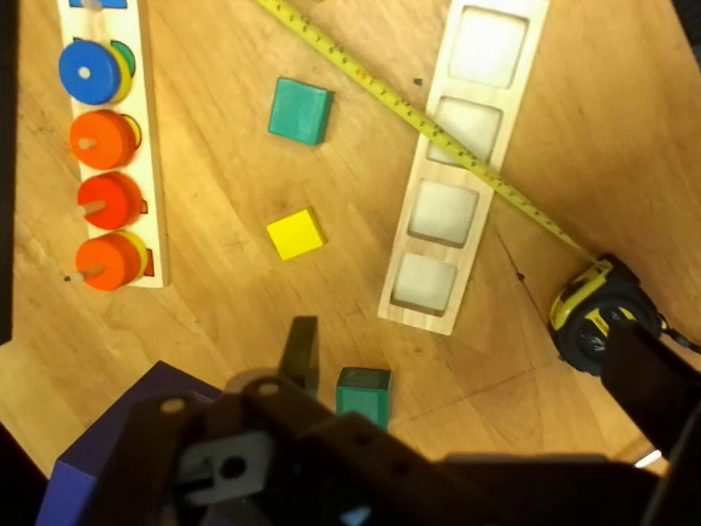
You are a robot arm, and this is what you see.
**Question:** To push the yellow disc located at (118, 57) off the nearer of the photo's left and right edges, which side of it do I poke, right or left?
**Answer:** Right

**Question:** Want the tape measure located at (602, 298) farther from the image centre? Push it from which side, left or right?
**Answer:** Left

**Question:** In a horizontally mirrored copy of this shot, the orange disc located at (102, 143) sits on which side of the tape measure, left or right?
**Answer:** Right

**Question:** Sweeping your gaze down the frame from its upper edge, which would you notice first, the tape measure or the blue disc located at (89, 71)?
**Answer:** The blue disc

